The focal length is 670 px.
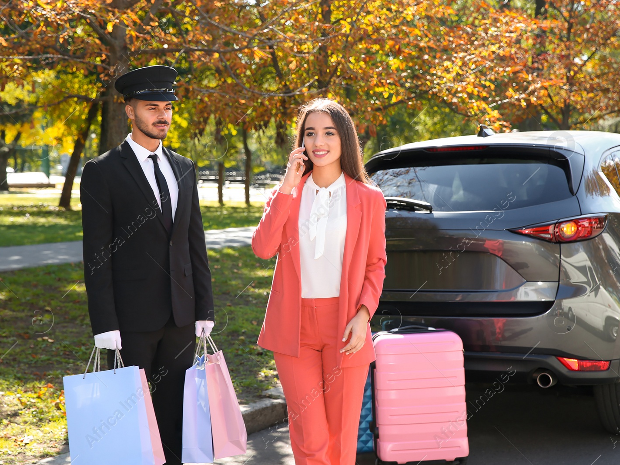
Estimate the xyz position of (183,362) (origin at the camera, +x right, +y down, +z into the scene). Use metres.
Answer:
(-0.62, 0.64, 3.27)

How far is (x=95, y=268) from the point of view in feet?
9.75

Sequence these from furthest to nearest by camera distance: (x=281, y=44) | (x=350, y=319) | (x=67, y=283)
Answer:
(x=67, y=283)
(x=281, y=44)
(x=350, y=319)

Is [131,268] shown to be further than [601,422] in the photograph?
No

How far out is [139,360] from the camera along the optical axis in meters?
3.11

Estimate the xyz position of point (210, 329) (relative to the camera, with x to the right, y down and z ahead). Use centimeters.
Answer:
(-49, 47, 326)

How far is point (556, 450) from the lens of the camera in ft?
13.9

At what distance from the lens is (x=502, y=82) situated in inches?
476

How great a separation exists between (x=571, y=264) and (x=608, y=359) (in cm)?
60

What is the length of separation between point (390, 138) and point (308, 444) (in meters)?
24.9

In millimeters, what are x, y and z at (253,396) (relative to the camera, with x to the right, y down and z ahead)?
(-435, 1252, 5080)

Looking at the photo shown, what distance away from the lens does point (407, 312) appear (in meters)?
4.23

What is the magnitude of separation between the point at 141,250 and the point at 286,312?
77 cm

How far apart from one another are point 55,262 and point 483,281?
862 centimetres

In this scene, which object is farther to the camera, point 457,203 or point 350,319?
point 457,203

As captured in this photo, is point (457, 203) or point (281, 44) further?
point (281, 44)

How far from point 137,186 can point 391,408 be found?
6.10 feet

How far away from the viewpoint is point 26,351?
20.2 feet

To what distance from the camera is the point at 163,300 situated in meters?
3.13

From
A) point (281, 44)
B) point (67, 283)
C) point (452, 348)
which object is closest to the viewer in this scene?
point (452, 348)

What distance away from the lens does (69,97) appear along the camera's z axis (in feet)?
22.4

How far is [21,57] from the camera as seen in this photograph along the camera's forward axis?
20.6 ft

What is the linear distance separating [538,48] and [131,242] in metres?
12.0
